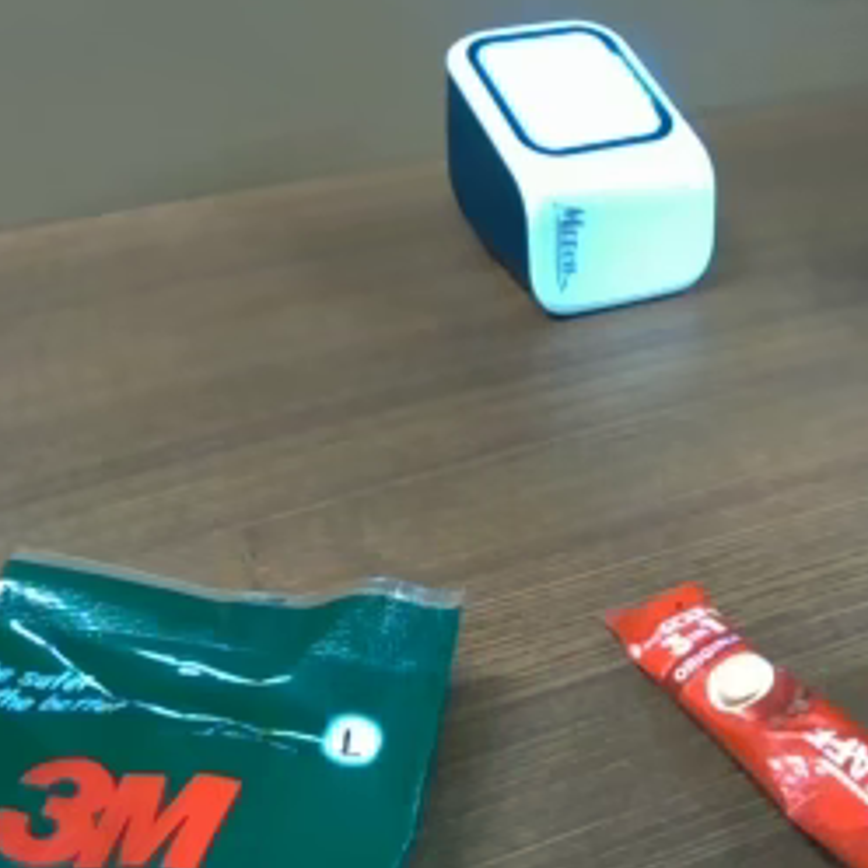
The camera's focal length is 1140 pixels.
1. Give me the depth of the green packet near [124, 845].
~10.1 inches
2. Give me the depth of the small white box.
~18.4 inches
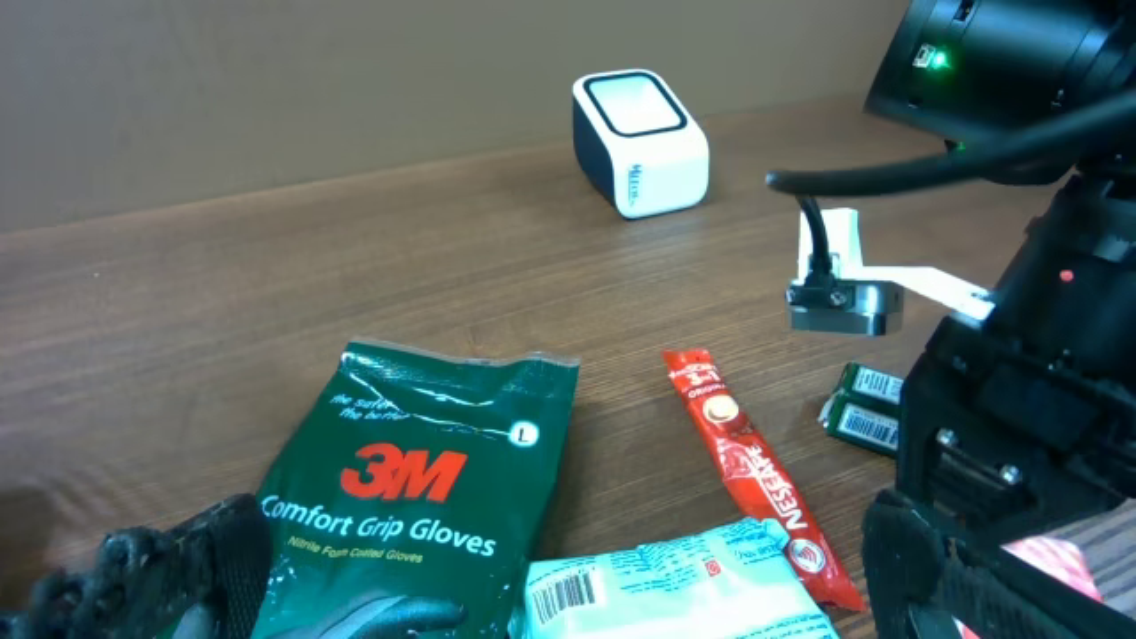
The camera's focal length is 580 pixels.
3. Give me the depth of the green packet near [403, 496].
~10.0 inches
4. Give me the depth of the small white box.
~18.2 inches
